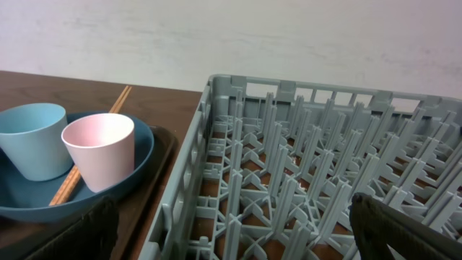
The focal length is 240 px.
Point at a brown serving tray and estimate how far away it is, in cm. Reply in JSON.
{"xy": [15, 230], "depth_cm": 25.1}
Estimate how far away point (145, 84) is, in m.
0.609
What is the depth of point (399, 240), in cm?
6.5
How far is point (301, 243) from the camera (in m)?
0.231
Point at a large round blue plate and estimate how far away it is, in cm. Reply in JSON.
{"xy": [26, 195], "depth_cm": 28.6}
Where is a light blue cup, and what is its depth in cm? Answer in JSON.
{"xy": [32, 122], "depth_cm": 30.3}
